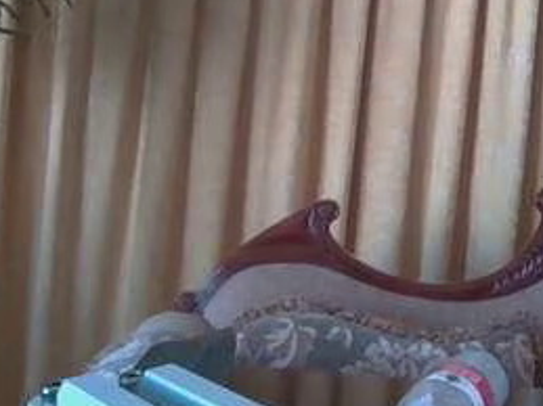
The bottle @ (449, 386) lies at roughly 27 inches from the camera.
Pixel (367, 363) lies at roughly 70 inches from the camera.
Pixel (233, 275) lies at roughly 81 inches from the camera.
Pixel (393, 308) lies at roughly 78 inches from the camera.
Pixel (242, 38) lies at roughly 102 inches from the camera.
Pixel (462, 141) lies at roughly 101 inches from the camera.
